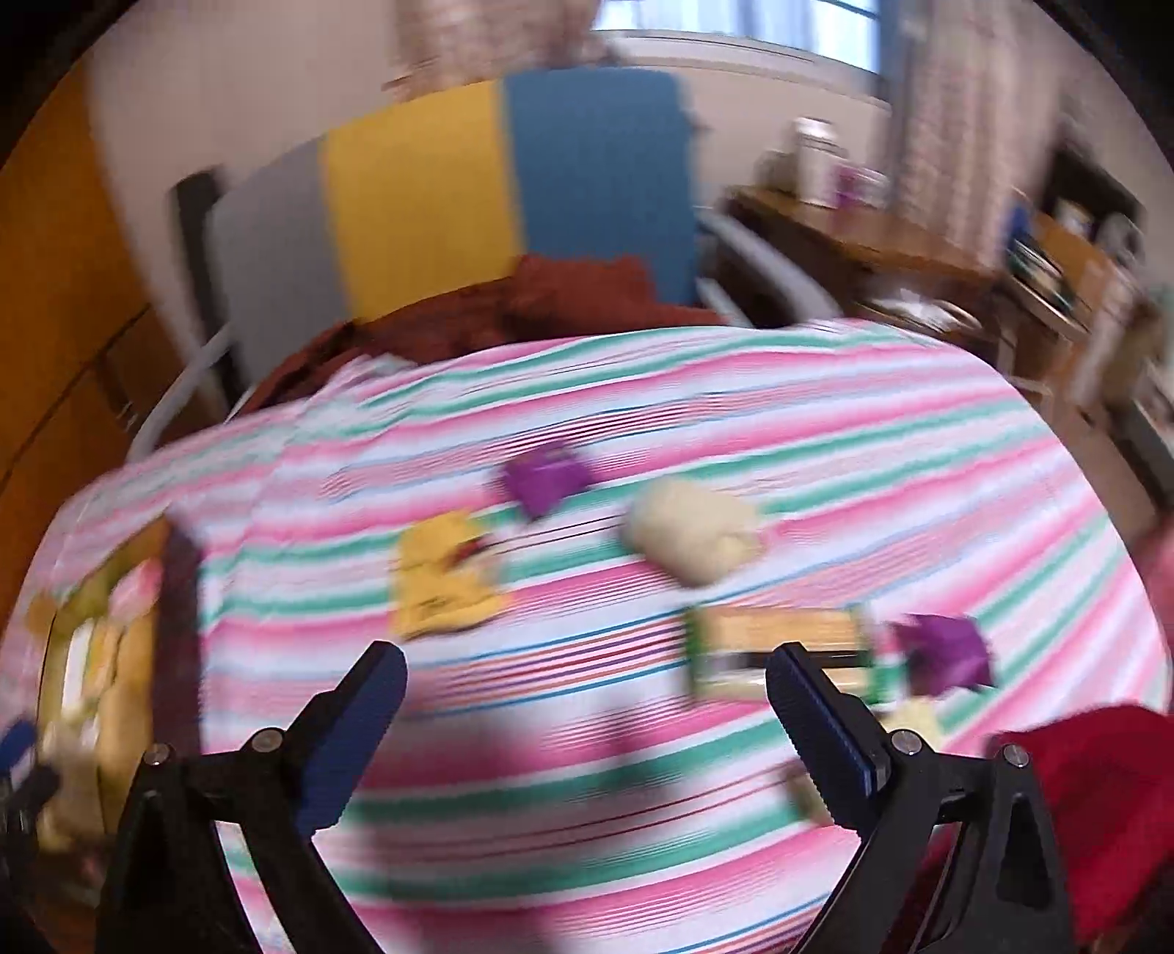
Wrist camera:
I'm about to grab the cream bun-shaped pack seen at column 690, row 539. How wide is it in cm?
7.8
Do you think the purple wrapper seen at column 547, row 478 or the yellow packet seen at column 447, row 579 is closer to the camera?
yellow packet
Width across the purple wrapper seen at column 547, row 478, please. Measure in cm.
5.7
